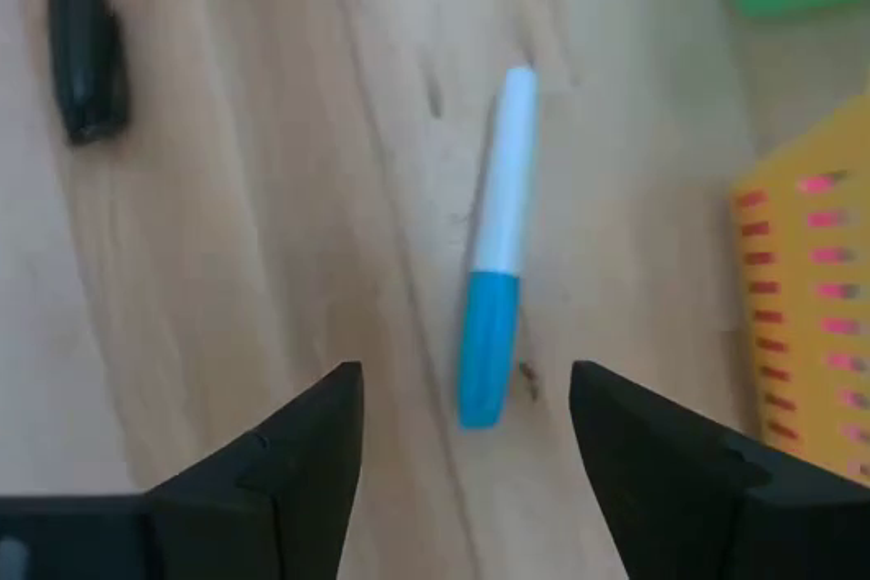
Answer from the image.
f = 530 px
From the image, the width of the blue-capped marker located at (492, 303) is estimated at 0.4 inches.
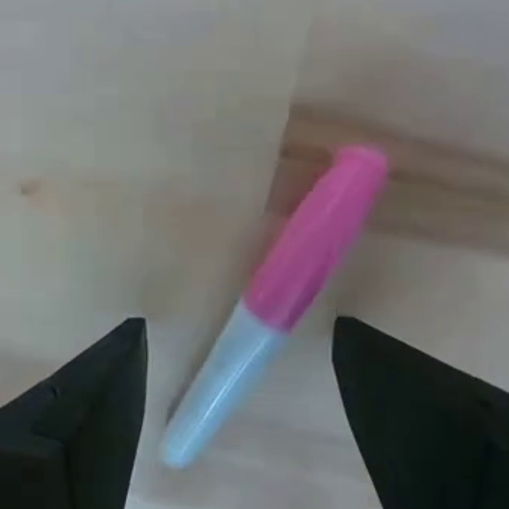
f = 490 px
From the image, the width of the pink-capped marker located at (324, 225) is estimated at 0.5 inches.
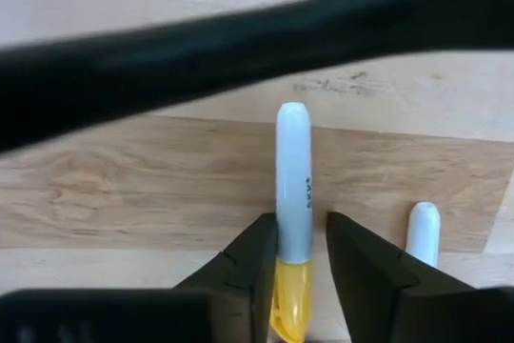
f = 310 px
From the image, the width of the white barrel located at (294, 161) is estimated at 0.4 inches.
